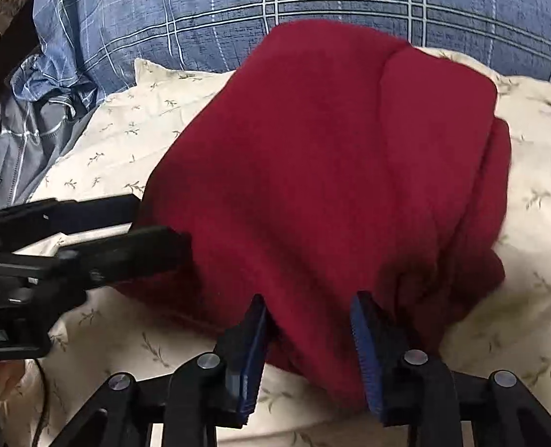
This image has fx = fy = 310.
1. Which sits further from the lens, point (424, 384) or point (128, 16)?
Point (128, 16) is more distant.
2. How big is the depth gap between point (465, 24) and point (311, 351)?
It's 4.1 inches farther away.
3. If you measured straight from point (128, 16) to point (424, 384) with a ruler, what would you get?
I'd say 20.5 inches.
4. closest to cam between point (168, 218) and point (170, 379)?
Point (170, 379), by the look of it.
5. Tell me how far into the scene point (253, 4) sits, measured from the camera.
Depth: 11.0 inches.
